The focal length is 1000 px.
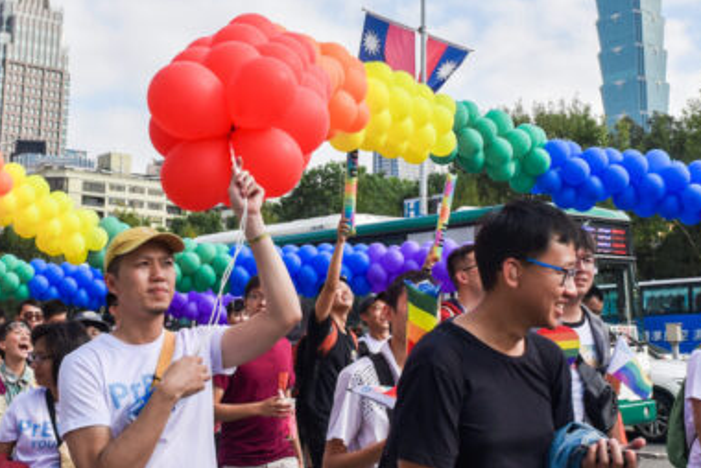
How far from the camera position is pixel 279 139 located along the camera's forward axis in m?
5.75

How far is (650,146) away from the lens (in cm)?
3910

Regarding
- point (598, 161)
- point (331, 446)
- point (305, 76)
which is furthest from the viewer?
point (598, 161)

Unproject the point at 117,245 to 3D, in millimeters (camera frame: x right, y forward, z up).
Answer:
(-786, 3380, -37)

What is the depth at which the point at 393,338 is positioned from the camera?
4773 millimetres

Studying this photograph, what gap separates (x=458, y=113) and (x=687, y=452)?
6065 mm

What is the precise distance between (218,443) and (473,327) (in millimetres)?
3958

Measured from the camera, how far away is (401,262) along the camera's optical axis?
15.1 m

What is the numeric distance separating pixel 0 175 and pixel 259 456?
7.57 meters

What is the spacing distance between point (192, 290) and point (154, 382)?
13.1 meters

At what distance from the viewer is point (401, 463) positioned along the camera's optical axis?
2.46m

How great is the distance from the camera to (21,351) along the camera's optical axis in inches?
285

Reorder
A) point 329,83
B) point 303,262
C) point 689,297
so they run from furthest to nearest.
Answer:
point 689,297 → point 303,262 → point 329,83

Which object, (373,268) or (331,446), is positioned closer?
(331,446)

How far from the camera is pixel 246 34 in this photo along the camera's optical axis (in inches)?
245

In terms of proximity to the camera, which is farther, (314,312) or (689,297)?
(689,297)

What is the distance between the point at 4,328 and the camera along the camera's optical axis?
7487 millimetres

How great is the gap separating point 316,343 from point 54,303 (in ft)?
13.2

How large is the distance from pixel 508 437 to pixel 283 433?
3.82 m

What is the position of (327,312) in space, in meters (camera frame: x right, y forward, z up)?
(-0.15, 6.54, -0.50)

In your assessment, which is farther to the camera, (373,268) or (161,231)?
(373,268)

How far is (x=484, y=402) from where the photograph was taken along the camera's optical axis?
250cm

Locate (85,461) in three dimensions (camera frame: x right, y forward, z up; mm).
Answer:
(-804, 3113, -685)
